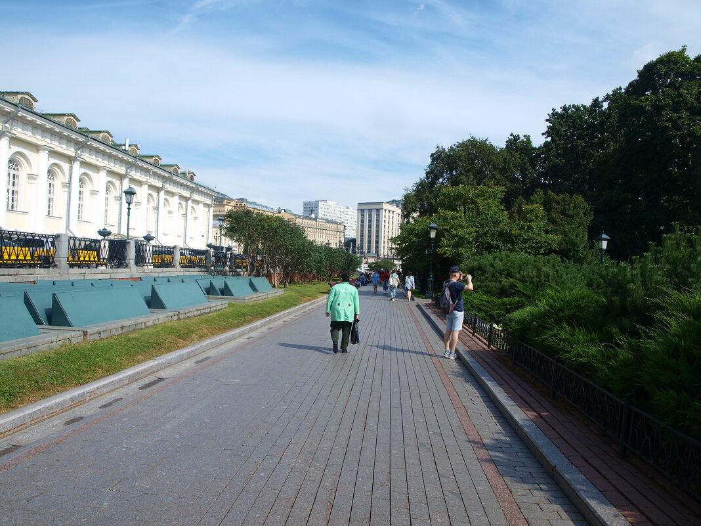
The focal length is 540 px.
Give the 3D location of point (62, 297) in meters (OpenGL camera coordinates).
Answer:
(-4.84, -0.57, -9.10)

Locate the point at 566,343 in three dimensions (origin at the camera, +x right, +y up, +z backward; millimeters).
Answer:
(2639, -980, -6629)

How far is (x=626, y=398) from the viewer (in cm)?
460

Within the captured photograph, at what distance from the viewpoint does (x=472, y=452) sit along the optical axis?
509 centimetres

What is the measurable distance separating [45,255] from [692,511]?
17516 mm

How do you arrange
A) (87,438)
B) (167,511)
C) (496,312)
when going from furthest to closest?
(496,312)
(87,438)
(167,511)

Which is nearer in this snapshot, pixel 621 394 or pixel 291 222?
pixel 621 394

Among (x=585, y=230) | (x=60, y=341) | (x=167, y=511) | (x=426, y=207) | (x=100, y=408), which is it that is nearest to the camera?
(x=167, y=511)

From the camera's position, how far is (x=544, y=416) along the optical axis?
19.8ft

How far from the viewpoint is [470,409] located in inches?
264

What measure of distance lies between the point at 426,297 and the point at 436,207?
6.21 metres

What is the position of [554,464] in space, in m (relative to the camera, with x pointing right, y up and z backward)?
(1.68, -1.66, -4.47)

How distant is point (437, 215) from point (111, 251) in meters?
18.9

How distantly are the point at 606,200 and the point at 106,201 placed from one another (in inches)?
1458

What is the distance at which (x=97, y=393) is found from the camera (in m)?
6.57

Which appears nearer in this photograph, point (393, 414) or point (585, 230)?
point (393, 414)

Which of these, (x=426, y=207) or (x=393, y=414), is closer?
(x=393, y=414)

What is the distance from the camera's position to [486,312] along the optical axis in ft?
49.6

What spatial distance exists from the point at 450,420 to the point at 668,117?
3089cm

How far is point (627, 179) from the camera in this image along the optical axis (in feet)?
115

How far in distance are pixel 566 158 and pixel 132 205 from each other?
36.3 m

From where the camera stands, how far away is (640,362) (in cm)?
510

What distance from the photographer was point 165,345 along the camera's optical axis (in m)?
9.62
